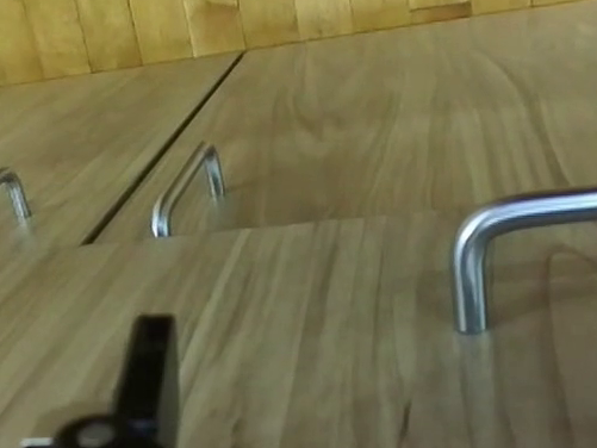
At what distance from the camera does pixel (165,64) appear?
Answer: The estimated depth of pixel (165,64) from the camera is 0.834 m.
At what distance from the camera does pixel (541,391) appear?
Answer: The estimated depth of pixel (541,391) from the camera is 0.176 m.
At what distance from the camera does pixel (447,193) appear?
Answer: The estimated depth of pixel (447,193) from the camera is 0.400 m.
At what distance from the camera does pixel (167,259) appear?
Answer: The estimated depth of pixel (167,259) from the camera is 0.271 m.
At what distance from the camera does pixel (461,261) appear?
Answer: The estimated depth of pixel (461,261) from the camera is 0.197 m.
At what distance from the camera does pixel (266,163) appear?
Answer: The estimated depth of pixel (266,163) from the camera is 0.481 m.
